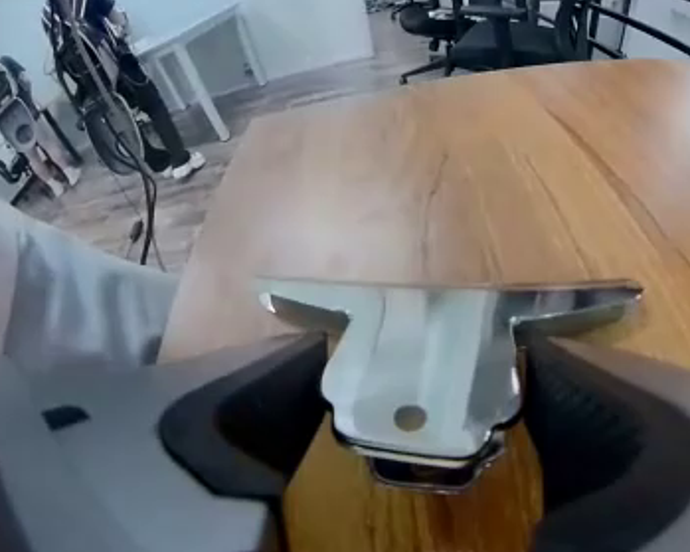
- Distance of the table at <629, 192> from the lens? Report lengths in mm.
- It's roughly 113 mm from the lens.
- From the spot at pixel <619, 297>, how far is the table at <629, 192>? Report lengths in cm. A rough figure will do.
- ~8 cm
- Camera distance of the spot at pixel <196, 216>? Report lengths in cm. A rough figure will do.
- The depth is 148 cm.
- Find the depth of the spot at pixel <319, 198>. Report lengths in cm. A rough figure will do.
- Its depth is about 18 cm.
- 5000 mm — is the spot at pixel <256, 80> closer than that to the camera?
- Yes
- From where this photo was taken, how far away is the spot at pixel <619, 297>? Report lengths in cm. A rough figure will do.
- The depth is 9 cm.
